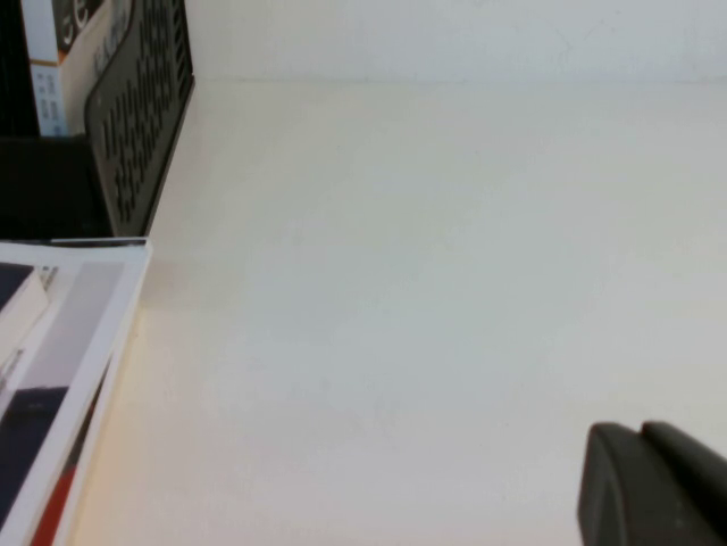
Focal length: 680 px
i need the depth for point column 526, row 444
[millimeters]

That's 295 mm.

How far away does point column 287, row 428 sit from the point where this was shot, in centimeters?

That's 29.8 cm.

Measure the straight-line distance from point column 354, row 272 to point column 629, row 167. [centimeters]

I get 22.6 cm.

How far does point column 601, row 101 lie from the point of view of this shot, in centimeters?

About 55.7 cm from the camera.

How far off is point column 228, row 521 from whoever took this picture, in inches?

Looks like 10.4 in.

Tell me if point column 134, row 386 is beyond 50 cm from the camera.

no

